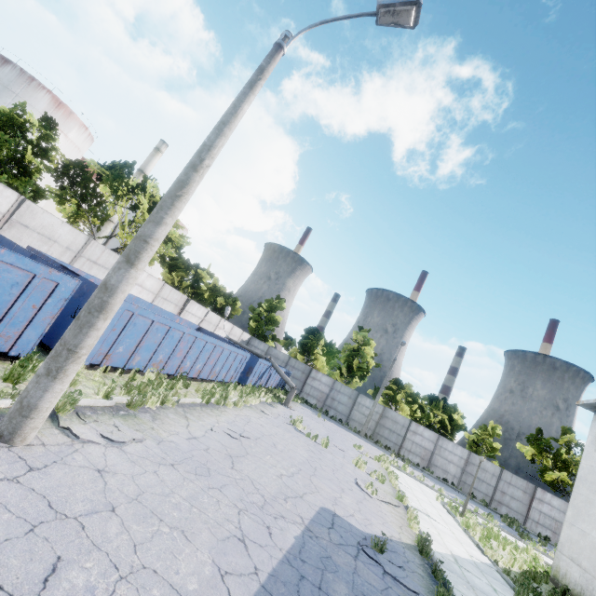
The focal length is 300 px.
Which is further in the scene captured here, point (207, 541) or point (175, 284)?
point (175, 284)

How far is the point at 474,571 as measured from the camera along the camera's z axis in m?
9.32

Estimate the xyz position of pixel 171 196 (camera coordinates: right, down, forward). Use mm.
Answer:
(-2251, -1819, 5316)

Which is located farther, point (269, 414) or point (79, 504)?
point (269, 414)

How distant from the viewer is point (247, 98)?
591 centimetres

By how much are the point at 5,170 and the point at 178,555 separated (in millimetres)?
18477

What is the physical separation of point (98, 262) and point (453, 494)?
29.8 metres

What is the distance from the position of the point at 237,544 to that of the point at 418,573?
5308mm

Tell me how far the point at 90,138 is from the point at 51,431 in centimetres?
4873

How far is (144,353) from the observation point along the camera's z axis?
415 inches

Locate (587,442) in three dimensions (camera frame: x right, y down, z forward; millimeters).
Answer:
(13963, 6993, 14391)

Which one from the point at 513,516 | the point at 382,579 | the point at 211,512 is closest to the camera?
the point at 211,512

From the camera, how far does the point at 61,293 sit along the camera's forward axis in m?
7.09

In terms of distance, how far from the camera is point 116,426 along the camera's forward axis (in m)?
6.48

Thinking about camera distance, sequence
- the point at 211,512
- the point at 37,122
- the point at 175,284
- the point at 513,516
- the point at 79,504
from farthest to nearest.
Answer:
the point at 513,516, the point at 175,284, the point at 37,122, the point at 211,512, the point at 79,504

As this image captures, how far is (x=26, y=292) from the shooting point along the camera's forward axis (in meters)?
6.41

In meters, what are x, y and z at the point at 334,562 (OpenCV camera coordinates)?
(0.72, 5.16, 5.80)

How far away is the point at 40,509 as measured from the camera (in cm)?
362

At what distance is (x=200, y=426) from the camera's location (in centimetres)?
923

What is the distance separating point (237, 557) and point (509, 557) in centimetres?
1381

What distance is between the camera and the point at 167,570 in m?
3.72

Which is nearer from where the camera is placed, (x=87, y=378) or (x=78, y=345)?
(x=78, y=345)

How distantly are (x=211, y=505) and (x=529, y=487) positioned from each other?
112 feet
